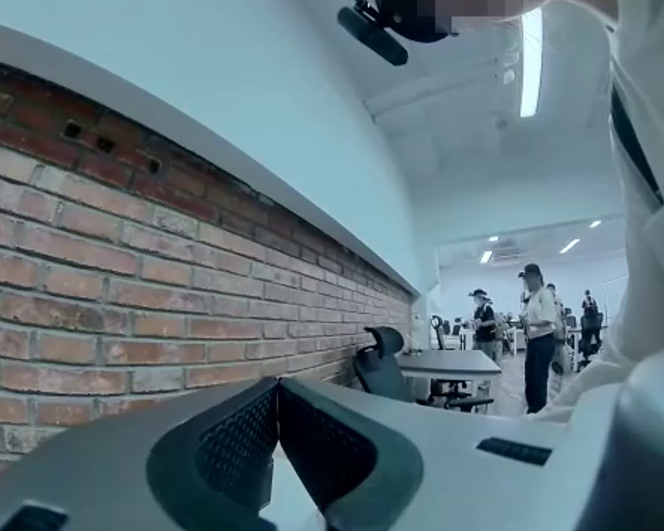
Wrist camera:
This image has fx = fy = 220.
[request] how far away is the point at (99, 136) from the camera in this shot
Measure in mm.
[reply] ~274 mm
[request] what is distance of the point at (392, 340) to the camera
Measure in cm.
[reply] ~115.8 cm
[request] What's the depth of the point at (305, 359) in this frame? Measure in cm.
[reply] ~82.5 cm
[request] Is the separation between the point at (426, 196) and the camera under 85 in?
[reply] nope
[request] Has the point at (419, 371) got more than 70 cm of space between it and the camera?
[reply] yep
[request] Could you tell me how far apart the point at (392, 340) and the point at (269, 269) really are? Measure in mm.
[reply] ~784 mm
